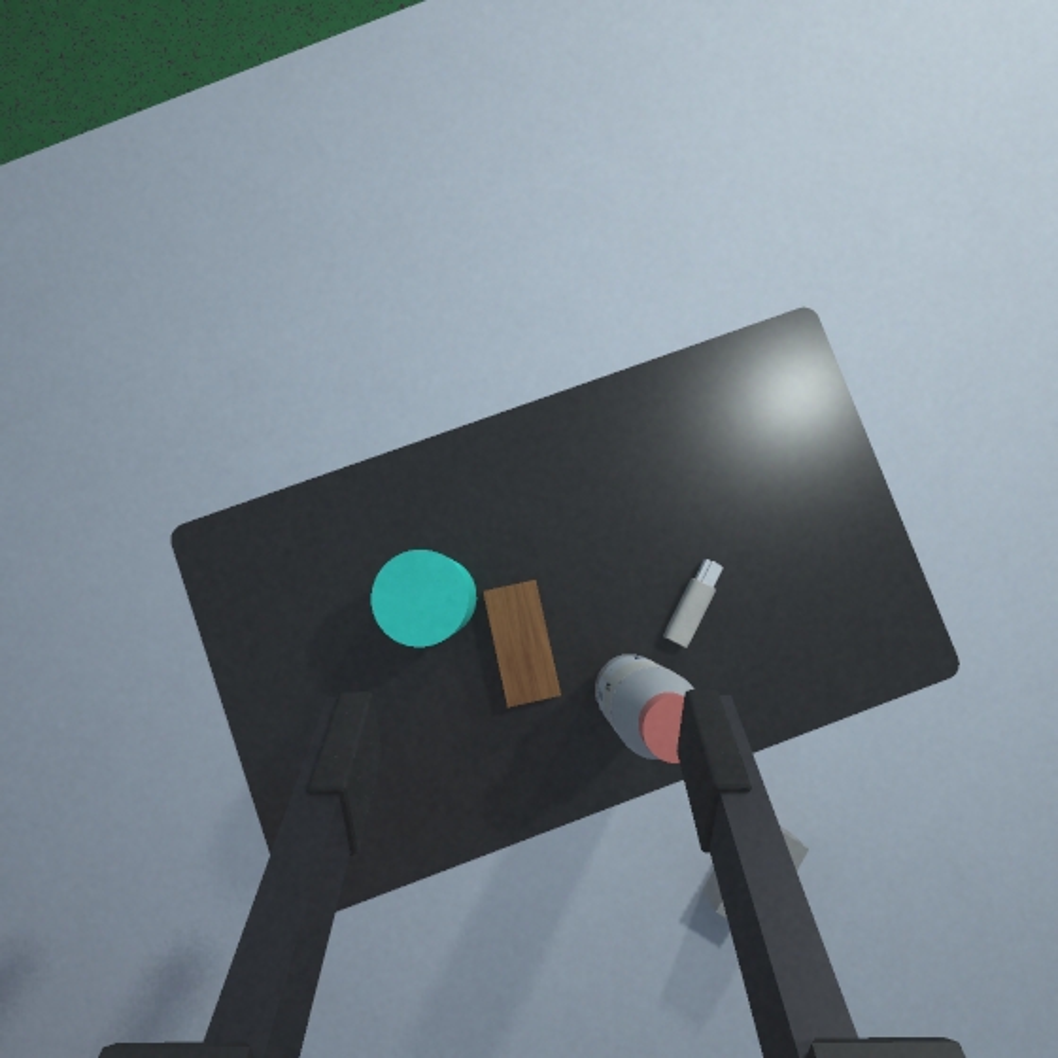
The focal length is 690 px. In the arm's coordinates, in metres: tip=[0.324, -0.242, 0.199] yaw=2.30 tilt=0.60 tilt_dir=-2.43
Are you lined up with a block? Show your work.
Block: at (522, 643)
Where the gripper would land if lowered vertically: (521, 637)
Offset right in the image ≈ 0.001 m
Offset up in the image ≈ -0.003 m
Image right, in the arm's axes = (cos(yaw), sin(yaw)) = (cos(2.30), sin(2.30)) = (-0.666, 0.746)
Image up, in the arm's axes = (-sin(yaw), cos(yaw)) = (-0.746, -0.666)
Move = offset right × image right + offset up × image up = 0.001 × (-0.666, 0.746) + (-0.003) × (-0.746, -0.666) = (0.002, 0.003) m
Goal = tip + move = (0.324, -0.242) + (0.002, 0.003) = (0.326, -0.239) m
Length of the move = √(0.002² + 0.003²) = 0.004 m
Lined up (within 0.02 m)? 0.004 < 0.02, so yes
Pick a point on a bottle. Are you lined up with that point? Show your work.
Bottle: at (643, 705)
Where the gripper would land if lowered vertically: (521, 637)
Offset right in the image ≈ 0.058 m
Offset up in the image ≈ -0.026 m
Image right, in the arm's axes = (cos(yaw), sin(yaw)) = (cos(2.30), sin(2.30)) = (-0.666, 0.746)
Image up, in the arm's axes = (-sin(yaw), cos(yaw)) = (-0.746, -0.666)
Move = offset right × image right + offset up × image up = 0.058 × (-0.666, 0.746) + (-0.026) × (-0.746, -0.666) = (-0.019, 0.061) m
Goal = tip + move = (0.324, -0.242) + (-0.019, 0.061) = (0.305, -0.181) m
Length of the move = √((-0.019)² + 0.061²) = 0.064 m
Lined up (within 0.02 m)? 0.064 ≥ 0.02, so no
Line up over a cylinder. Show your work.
Cylinder: at (422, 597)
Where the gripper would land if lowered vertically: (521, 637)
Offset right in the image ≈ -0.054 m
Offset up in the image ≈ 0.025 m
Image right, in the arm's axes = (cos(yaw), sin(yaw)) = (cos(2.30), sin(2.30)) = (-0.666, 0.746)
Image up, in the arm's axes = (-sin(yaw), cos(yaw)) = (-0.746, -0.666)
Move = offset right × image right + offset up × image up = -0.054 × (-0.666, 0.746) + 0.025 × (-0.746, -0.666) = (0.017, -0.057) m
Goal = tip + move = (0.324, -0.242) + (0.017, -0.057) = (0.341, -0.299) m
Length of the move = √(0.017² + (-0.057)²) = 0.059 m
Lined up already (within 0.02 m)? 0.059 ≥ 0.02, so no
